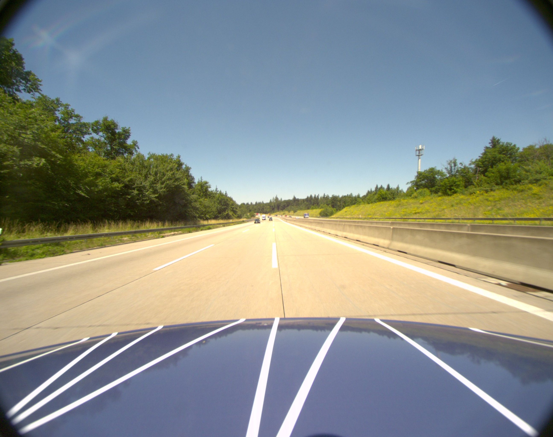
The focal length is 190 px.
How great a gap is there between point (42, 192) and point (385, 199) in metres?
75.1

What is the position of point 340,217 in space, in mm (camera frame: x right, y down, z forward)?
(23764, -1201, 73764)

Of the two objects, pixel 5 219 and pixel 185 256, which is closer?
pixel 185 256

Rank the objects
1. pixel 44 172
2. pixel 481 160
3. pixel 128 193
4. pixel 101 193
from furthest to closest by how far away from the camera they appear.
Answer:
1. pixel 481 160
2. pixel 128 193
3. pixel 101 193
4. pixel 44 172

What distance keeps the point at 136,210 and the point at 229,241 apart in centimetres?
1362

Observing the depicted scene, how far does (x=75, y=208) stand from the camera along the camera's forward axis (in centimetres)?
1519

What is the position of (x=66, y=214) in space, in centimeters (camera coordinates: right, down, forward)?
(-1687, -52, 1556)

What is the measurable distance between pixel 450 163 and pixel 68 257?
279ft

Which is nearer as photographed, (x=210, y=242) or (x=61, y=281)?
(x=61, y=281)

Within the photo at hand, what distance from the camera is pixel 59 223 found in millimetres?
15172

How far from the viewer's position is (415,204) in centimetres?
4685

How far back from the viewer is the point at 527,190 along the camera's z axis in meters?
26.6

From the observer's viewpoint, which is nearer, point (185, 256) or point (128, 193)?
point (185, 256)

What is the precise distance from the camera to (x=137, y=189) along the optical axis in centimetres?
2090

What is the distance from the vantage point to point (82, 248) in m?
11.2

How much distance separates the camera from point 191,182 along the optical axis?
248ft

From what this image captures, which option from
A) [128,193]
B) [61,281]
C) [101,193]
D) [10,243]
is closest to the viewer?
[61,281]

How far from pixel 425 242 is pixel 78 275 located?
11625 millimetres

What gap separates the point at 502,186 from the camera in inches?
1256

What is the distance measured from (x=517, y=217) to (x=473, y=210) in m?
8.45

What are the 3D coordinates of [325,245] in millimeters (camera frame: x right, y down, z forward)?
(2815, 1434, 11359)

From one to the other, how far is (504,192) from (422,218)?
35.7 feet

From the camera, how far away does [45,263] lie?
8257 mm
